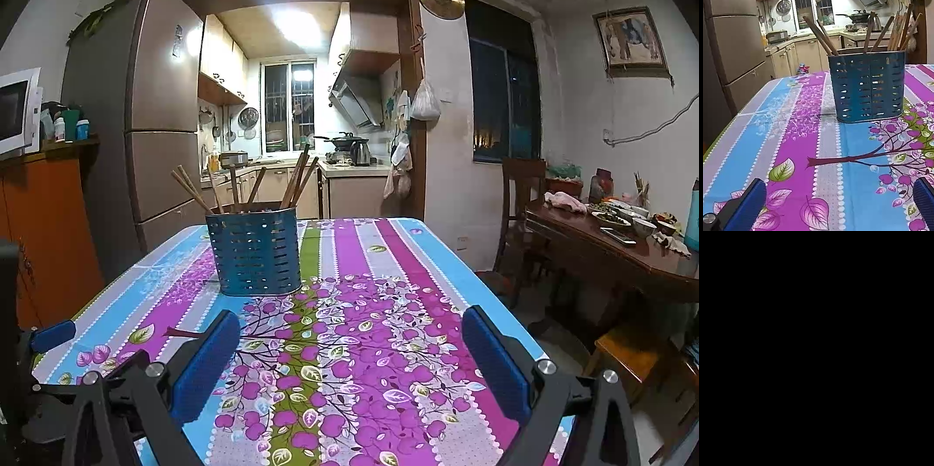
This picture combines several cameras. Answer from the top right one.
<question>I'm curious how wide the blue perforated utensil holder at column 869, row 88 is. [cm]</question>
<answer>14.4 centimeters</answer>
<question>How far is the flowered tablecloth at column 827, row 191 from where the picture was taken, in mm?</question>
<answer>245 millimeters</answer>
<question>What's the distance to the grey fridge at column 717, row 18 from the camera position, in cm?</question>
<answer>64.4 centimeters</answer>
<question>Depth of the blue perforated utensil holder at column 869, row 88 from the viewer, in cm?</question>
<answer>35.1 centimeters</answer>
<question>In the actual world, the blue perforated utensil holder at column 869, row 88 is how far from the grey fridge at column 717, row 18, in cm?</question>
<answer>82.2 centimeters</answer>
